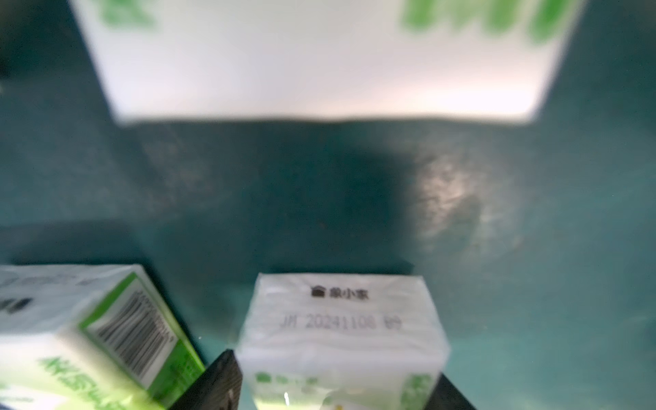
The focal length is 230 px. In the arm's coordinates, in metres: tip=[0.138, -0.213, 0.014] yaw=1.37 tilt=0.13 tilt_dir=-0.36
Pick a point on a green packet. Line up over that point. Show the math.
Green packet: pixel (96, 349)
Going straight down, the gripper lands at: (324, 336)
Gap right in the image ≈ -0.066 m
Gap up in the image ≈ 0.029 m, after correcting for the viewing angle (in raw pixels, the point is below the landing spot)
Image right, in the arm's axes = (cos(yaw), sin(yaw)) = (cos(1.37), sin(1.37)) = (0.199, 0.980)
Image up, in the arm's axes = (-sin(yaw), cos(yaw)) = (-0.980, 0.199)
Move = gap right × image right + gap up × image up = -0.066 × (0.199, 0.980) + 0.029 × (-0.980, 0.199) = (-0.042, -0.059) m
Target = tip + move = (0.138, -0.213) + (-0.042, -0.059) = (0.096, -0.272) m
Length of the move = √((-0.042)² + (-0.059)²) = 0.072 m
Lined up before the move (within 0.02 m)? 0.072 ≥ 0.02, so no
